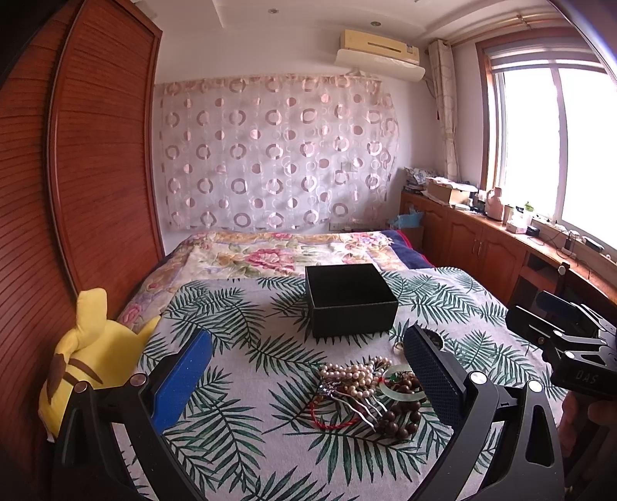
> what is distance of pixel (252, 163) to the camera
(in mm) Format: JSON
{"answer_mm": 1973}
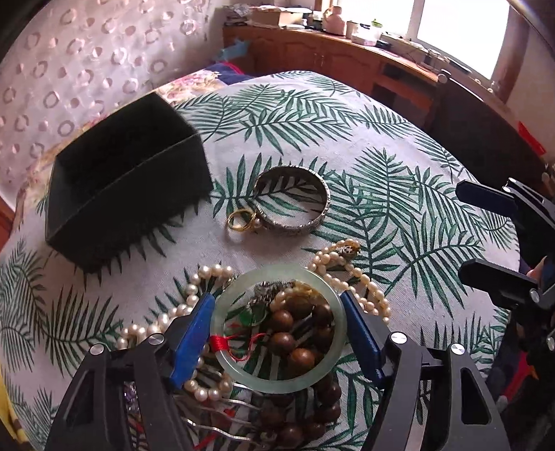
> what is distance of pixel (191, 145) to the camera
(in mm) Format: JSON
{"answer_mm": 126}
